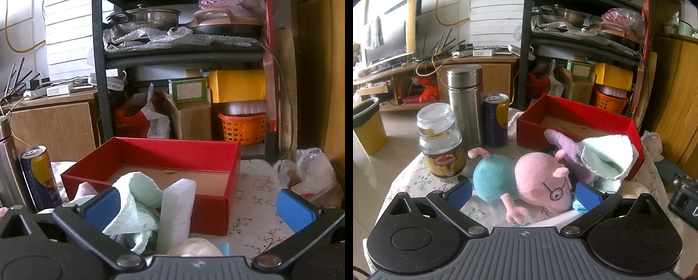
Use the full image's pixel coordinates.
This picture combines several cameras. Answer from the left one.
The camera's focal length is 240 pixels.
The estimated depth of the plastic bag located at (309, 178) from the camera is 56.3 centimeters.
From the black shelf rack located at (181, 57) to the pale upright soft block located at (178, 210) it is 55.5 centimeters.
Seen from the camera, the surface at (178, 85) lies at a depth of 86.4 centimeters.
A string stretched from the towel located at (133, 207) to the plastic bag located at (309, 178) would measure 53.9 centimeters.
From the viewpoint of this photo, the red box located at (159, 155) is 51.2 centimeters away.
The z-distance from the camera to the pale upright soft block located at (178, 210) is 26.1 centimeters.
